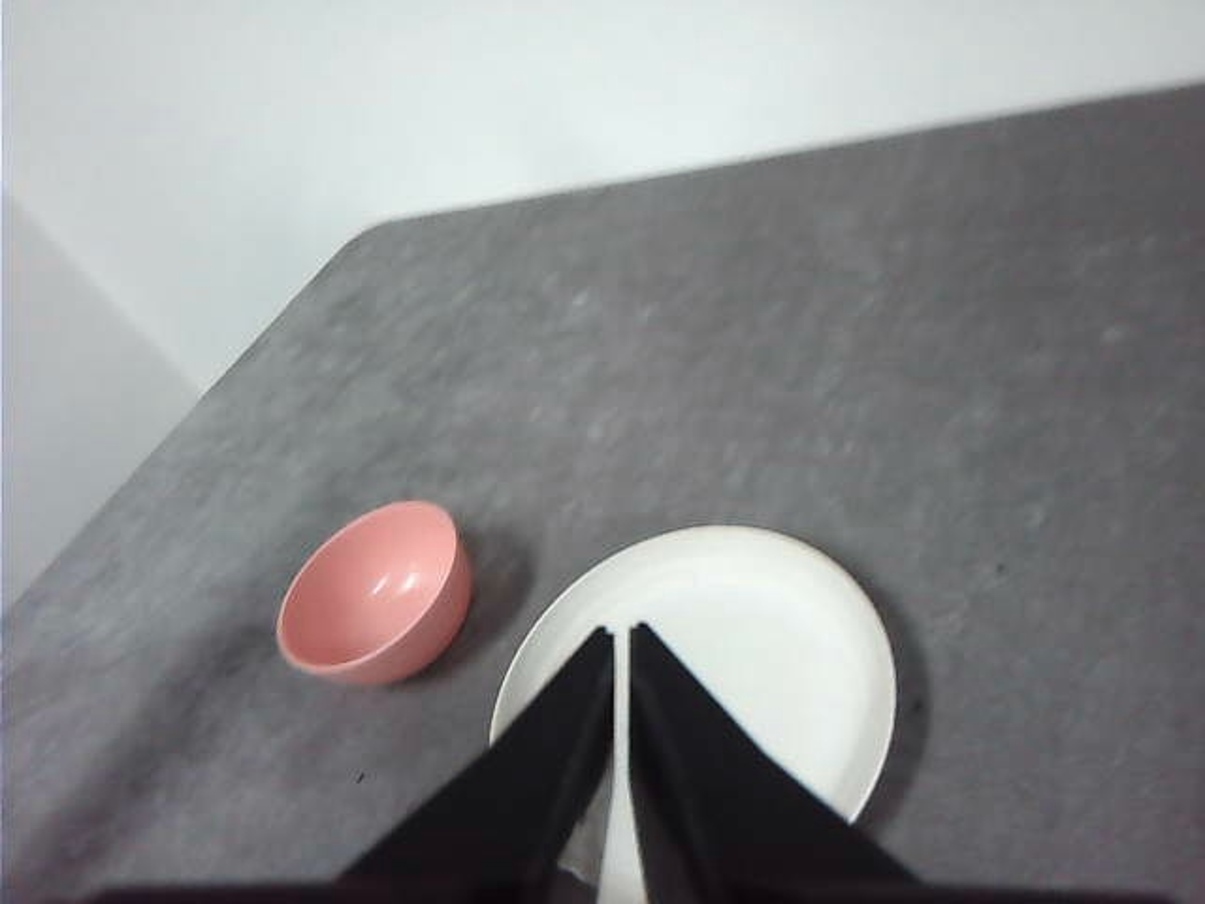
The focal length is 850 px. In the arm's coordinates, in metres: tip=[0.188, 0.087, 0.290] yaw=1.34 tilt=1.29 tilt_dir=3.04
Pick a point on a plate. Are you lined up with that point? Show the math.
Plate: pixel (754, 650)
Where the gripper would land if it went straight down: below the picture
Gap right in the picture: about -0.039 m
Gap up in the picture: about 0.193 m
Picture right, in the arm's axes = (cos(yaw), sin(yaw)) = (cos(1.34), sin(1.34)) = (0.229, 0.973)
Picture up, in the arm's axes = (-sin(yaw), cos(yaw)) = (-0.973, 0.229)
Move = gap right * picture right + gap up * picture up = -0.039 * (0.229, 0.973) + 0.193 * (-0.973, 0.229) = (-0.197, 0.006) m
Target = tip + move = (0.188, 0.087) + (-0.197, 0.006) = (-0.009, 0.093) m
Distance to move = sqrt((-0.197)^2 + 0.006^2) = 0.197 m
Lined up (within 0.02 m)? 0.197 >= 0.02, so no
